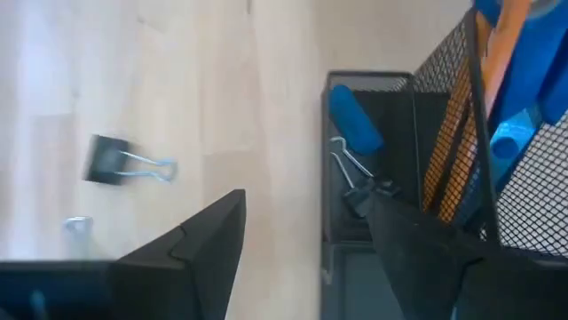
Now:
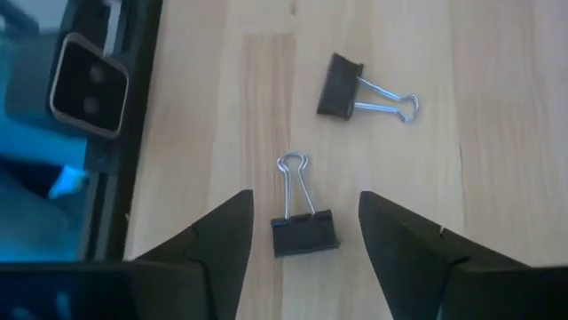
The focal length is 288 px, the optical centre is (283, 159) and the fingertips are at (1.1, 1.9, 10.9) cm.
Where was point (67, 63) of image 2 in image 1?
out of view
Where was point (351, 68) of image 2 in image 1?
[113, 145]
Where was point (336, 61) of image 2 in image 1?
[101, 141]
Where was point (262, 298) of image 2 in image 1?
out of view
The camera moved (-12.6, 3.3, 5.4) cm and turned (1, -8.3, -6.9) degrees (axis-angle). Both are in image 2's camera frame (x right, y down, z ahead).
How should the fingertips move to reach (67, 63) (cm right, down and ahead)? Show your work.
Same point in image 1: out of view, so can't triangulate
Depth by eye ≈ 13.8 cm
Right of the camera = (x − centre x) × depth / focal length = (67 − 283) × 13.8 / 288 = -10.4 cm
Down from the camera = (y − centre y) × depth / focal length = (63 − 159) × 13.8 / 288 = -4.6 cm
Offset = (right, down, depth) − fingertips = (-10.4, -4.6, 13.8) − (1.1, 1.9, 10.9) = (-11.5, -6.5, 2.9) cm
Is that point where the fingertips would close? no
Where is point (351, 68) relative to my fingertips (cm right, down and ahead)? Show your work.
Same point in image 1: (113, 145)
Lens distortion: small
Without the rotation = (113, 145) rotated by (-1, 8.3, 6.9) degrees = (168, 134)
Shift in x = 168 − 351 = -183 px
Pixels from centre = 168 − 283 = -115 px
Depth = (focal length × move right − pixels from centre × move ahead) / shift = (288 × (-12.6) − (-115) × 5.4) / (-183) = (-3628.8 − (-621)) / (-183) = -3007.8 / (-183) = 16.4 cm
Right of the camera = (x − centre x) × depth / focal length = (351 − 283) × 16.4 / 288 = 3.9 cm
Down from the camera = (y − centre y) × depth / focal length = (68 − 159) × 16.4 / 288 = -5.2 cm
Offset = (right, down, depth) − fingertips = (3.9, -5.2, 16.4) − (1.1, 1.9, 10.9) = (2.8, -7.1, 5.5) cm
Is that point where the fingertips would close? no
